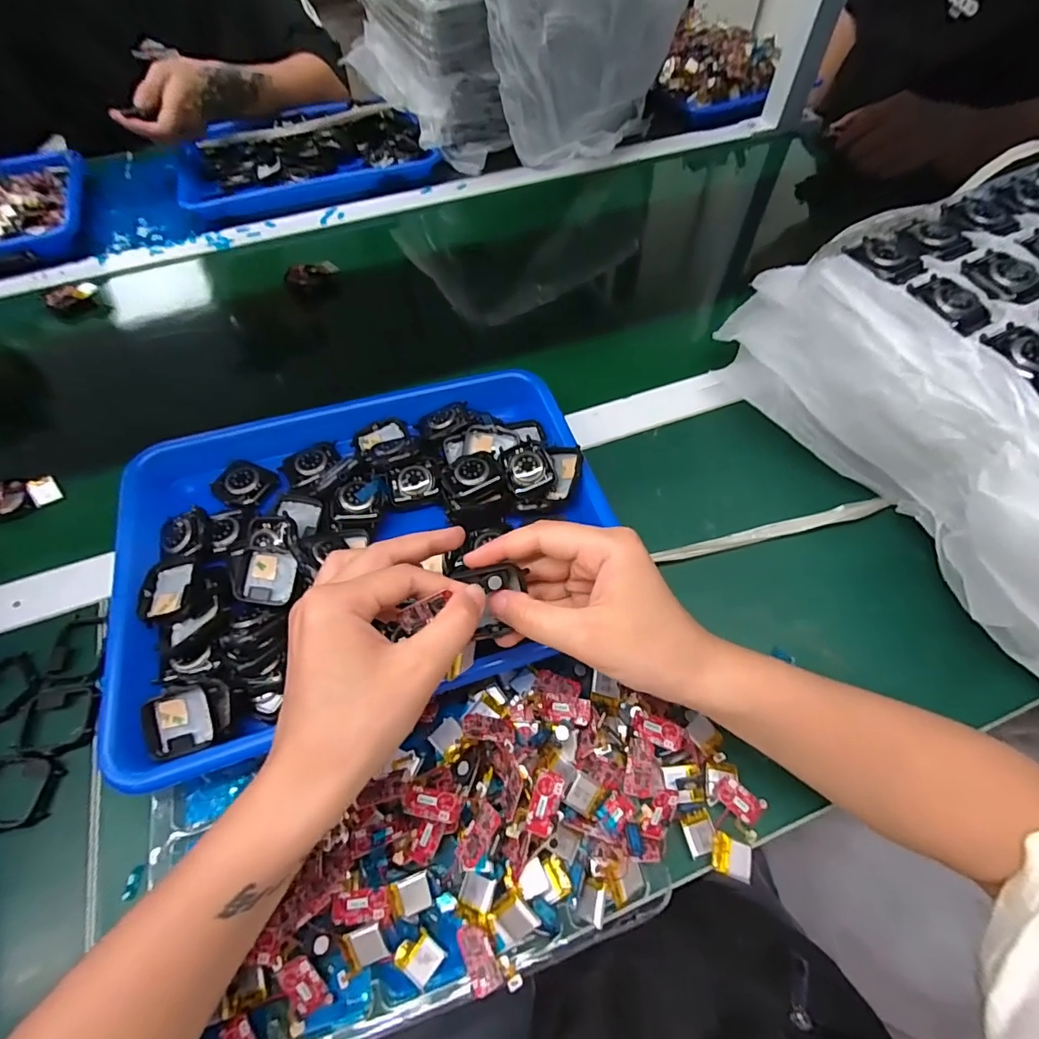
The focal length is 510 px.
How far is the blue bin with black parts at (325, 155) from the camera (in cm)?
69.1
